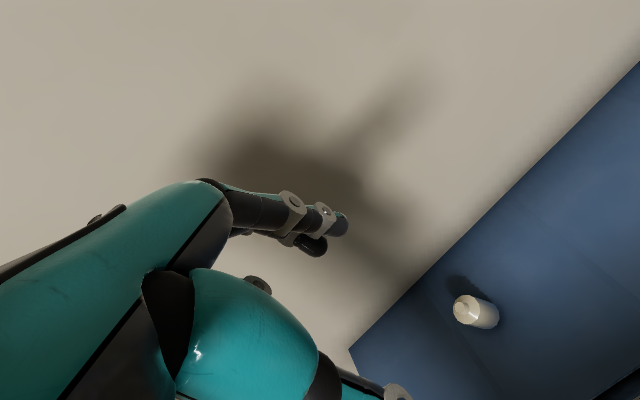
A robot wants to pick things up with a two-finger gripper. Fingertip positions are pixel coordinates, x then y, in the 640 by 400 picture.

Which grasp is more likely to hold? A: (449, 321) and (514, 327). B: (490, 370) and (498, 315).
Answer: A

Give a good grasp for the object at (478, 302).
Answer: [[474, 341], [485, 286]]

